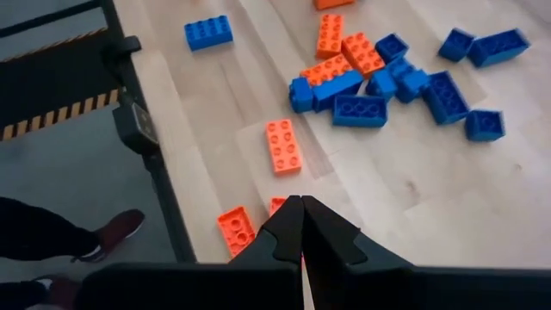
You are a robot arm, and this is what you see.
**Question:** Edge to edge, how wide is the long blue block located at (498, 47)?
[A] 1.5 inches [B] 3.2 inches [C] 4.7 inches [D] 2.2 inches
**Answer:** A

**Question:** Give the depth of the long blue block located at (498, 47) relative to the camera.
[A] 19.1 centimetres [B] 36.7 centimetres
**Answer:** B

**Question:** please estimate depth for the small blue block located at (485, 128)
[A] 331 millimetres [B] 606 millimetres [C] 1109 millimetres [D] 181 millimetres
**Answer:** A

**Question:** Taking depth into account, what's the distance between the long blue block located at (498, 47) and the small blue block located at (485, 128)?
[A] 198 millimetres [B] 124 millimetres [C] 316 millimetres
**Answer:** B

